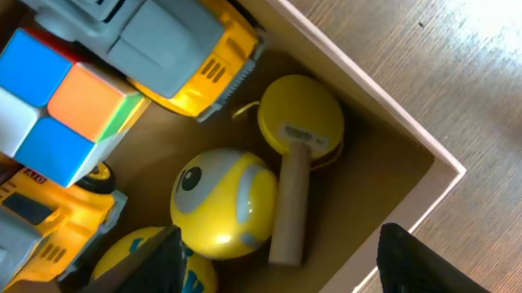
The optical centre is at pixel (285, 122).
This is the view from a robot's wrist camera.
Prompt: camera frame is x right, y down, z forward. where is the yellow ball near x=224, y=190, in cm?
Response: (-2.8, 3.2, 16.1)

